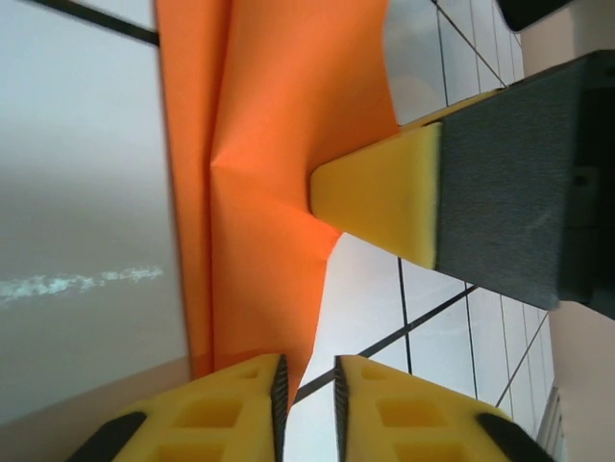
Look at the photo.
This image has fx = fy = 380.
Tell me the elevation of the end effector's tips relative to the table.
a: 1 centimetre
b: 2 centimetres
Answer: b
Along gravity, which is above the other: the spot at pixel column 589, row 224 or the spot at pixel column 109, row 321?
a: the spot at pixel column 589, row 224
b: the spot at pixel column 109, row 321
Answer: a
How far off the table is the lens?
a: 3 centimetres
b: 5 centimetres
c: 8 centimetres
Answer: c
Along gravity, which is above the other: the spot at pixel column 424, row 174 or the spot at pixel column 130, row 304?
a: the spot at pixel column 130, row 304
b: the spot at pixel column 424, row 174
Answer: b
